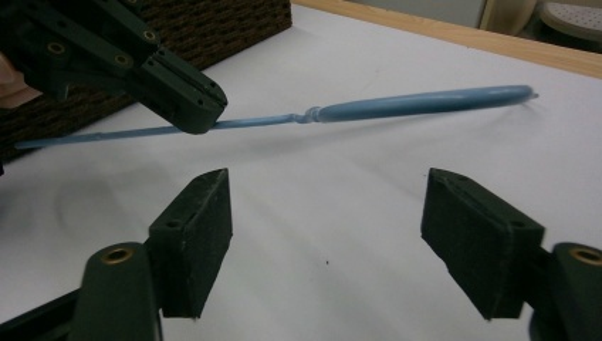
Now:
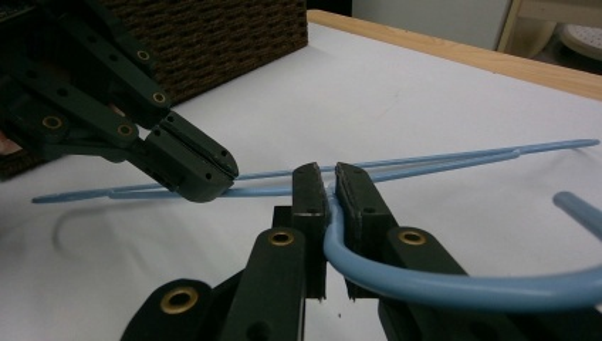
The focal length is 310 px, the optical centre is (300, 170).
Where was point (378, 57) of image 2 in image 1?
[359, 36]
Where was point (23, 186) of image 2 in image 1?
[23, 169]
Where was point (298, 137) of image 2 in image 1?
[286, 112]
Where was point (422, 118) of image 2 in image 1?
[400, 91]
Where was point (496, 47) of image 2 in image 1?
[478, 25]
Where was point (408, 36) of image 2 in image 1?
[388, 15]
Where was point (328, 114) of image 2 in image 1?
[313, 90]
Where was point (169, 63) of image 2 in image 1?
hidden
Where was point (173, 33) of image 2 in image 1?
[160, 16]
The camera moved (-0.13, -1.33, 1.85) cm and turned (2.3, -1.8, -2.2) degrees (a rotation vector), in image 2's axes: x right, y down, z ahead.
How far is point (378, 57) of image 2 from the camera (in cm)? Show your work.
Same point in image 1: (359, 36)
Lens distortion: small
Without the rotation = (359, 36) rotated by (-2.3, 1.8, 2.2) degrees = (373, 52)
Parallax in x = 373 - 378 = -5 px, too small to triangulate
Depth ≈ 37.0 cm
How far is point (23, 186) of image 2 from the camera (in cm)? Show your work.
Same point in image 1: (23, 169)
Lens distortion: small
Without the rotation = (23, 169) rotated by (-2.3, 1.8, 2.2) degrees = (40, 171)
Parallax in x = 40 - 23 = 17 px
Pixels from centre = 40 - 300 = -260 px
Depth = (focal length · move right - pixels from centre · move ahead) / parallax = (310 · (-0.13) - (-260) · 1.85) / 17 = (-40.3 - (-481)) / 17 = 440.7 / 17 = 25.9 cm
